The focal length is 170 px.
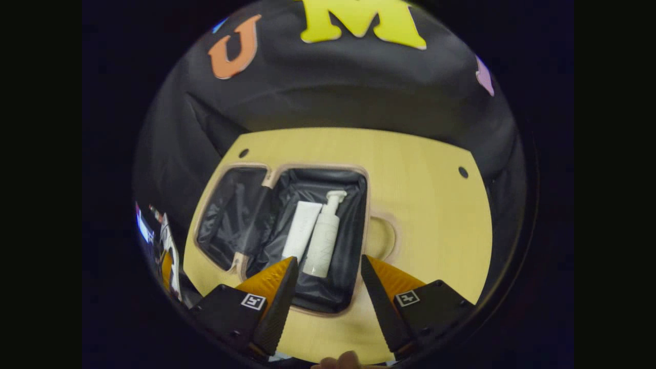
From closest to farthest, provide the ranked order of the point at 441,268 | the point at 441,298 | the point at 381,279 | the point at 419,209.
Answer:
the point at 441,298 → the point at 381,279 → the point at 441,268 → the point at 419,209

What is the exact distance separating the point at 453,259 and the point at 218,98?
2.959ft

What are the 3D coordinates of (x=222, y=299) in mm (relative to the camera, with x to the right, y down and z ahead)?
(-58, 64, 65)

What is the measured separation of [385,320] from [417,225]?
13.53 inches

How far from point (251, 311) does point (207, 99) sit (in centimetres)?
68.3

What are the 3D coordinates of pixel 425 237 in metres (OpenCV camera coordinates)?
(0.237, 0.099, 0.338)

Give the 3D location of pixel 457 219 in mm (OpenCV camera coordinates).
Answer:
(352, 59, 341)

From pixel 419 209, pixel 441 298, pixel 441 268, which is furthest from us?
pixel 419 209

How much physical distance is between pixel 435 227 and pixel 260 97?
0.724 metres

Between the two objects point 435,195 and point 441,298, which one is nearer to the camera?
point 441,298

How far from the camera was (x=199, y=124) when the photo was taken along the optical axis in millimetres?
455

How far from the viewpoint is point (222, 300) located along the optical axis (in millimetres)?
64

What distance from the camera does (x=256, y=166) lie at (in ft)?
1.285

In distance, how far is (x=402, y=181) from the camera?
423 mm

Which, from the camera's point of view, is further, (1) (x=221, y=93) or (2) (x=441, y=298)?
(1) (x=221, y=93)

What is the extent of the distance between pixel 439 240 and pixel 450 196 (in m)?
0.153

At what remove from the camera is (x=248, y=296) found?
7.3 cm

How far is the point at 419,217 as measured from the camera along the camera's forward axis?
1.199 feet

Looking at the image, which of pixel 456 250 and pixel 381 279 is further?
pixel 456 250

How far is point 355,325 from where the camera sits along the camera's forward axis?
24.4 cm

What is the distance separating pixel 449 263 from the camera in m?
0.292

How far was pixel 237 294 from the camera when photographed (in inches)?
2.85
